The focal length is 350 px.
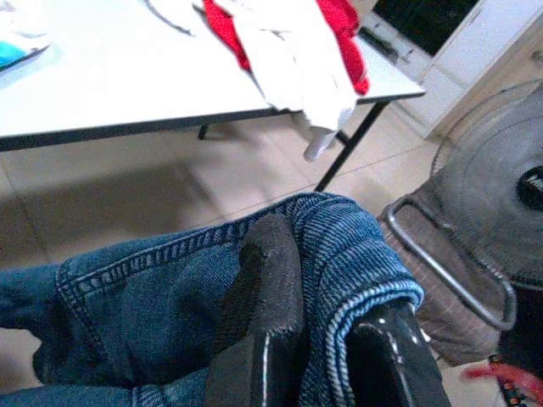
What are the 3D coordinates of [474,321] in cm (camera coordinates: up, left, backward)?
(-29.9, -50.6, -85.7)

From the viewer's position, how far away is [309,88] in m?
0.51

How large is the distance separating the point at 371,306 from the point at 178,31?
21.07 inches

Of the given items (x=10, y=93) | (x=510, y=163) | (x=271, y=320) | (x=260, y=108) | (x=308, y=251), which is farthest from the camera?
(x=510, y=163)

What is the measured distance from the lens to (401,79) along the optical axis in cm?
85.2

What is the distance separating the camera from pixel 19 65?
0.31 metres

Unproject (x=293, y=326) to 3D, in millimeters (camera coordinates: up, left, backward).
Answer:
(-21, -3, -57)

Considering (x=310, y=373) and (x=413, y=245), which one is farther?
(x=413, y=245)

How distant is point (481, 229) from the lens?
3.207 ft

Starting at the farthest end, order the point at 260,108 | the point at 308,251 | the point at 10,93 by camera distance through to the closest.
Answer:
the point at 260,108
the point at 10,93
the point at 308,251

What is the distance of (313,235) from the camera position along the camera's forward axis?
0.08m

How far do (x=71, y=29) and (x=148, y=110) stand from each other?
0.491ft

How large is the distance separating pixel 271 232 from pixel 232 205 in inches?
47.67

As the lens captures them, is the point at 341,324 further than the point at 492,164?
No

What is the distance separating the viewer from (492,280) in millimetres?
978

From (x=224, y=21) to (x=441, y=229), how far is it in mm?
853

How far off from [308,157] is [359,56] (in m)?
0.22

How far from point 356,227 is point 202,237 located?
67mm

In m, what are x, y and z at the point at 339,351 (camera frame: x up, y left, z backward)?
(-0.025, -0.011, -0.059)

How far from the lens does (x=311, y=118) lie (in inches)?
20.19

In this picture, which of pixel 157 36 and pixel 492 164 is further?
pixel 492 164

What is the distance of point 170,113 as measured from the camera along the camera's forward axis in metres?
0.36

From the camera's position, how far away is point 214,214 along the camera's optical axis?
1217mm
